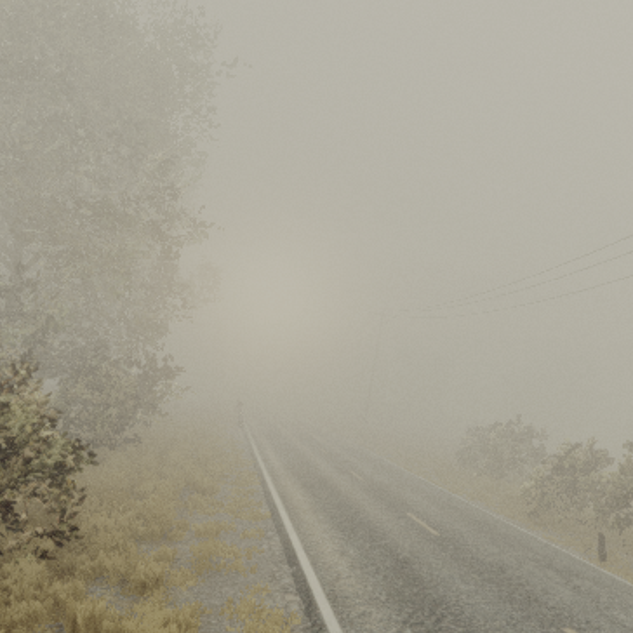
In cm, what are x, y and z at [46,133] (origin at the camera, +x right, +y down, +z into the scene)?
(-827, -550, 1828)

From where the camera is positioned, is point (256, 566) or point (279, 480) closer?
point (256, 566)

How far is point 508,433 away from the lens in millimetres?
26690

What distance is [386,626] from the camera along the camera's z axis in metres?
7.32

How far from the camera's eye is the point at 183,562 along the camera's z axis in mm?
9529

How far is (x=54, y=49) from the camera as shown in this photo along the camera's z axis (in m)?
18.8

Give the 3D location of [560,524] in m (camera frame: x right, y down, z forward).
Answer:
(7.74, 6.65, 16.63)

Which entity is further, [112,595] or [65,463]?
[65,463]

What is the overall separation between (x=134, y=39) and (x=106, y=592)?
65.4 feet

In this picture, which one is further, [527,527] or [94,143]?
[94,143]

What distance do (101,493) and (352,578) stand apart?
655 cm

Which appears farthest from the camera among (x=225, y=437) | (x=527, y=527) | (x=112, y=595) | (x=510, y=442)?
(x=225, y=437)

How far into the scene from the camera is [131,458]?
60.2 ft

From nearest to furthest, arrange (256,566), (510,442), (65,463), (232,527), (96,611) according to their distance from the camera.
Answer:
(96,611), (65,463), (256,566), (232,527), (510,442)

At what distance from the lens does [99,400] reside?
1848 cm

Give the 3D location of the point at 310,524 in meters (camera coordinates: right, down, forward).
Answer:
(-0.12, 4.96, 12.71)

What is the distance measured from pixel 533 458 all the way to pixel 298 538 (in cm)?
1877

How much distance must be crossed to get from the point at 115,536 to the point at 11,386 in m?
3.04

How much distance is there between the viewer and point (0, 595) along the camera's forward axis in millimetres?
7361

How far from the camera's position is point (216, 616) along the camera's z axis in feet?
24.6

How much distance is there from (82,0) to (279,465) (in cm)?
1729
